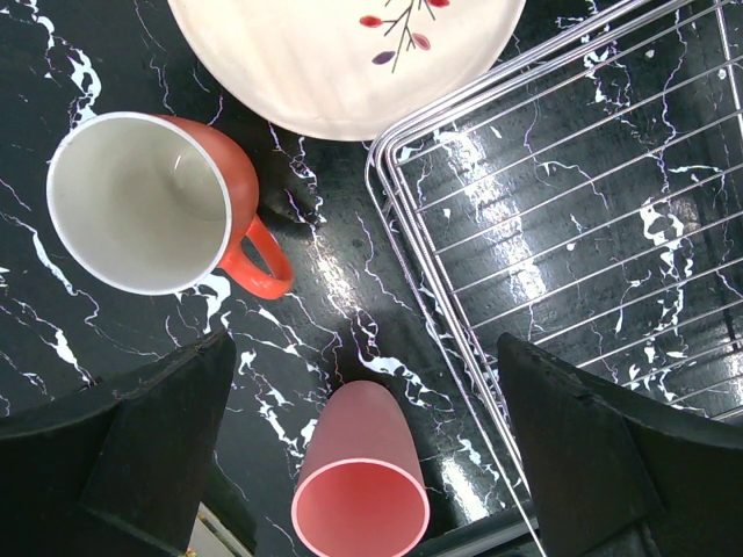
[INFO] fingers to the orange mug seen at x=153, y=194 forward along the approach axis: 13.5 centimeters
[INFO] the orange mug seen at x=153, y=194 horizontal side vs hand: left
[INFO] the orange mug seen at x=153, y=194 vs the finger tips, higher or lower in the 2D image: higher
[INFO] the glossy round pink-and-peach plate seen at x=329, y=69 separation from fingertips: 19.2 centimeters
